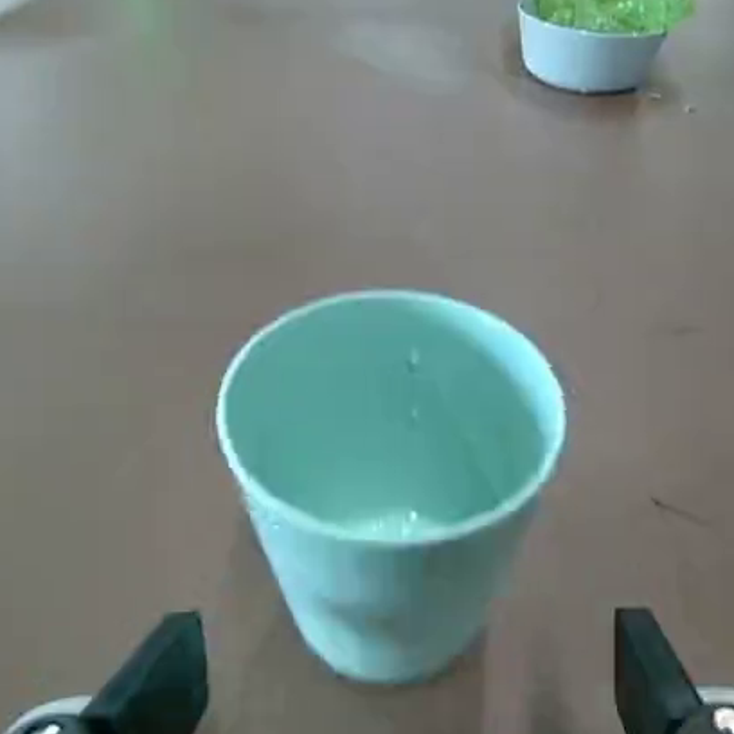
<question>What left-right shift would put the TCP in line with the cup at pixel 389,421 in inches?</question>
<answer>left 0.4</answer>
<question>how far is the cup at pixel 389,421 off the gripper line vertically in the hand cam
Use inches.</question>
<answer>up 1.4</answer>
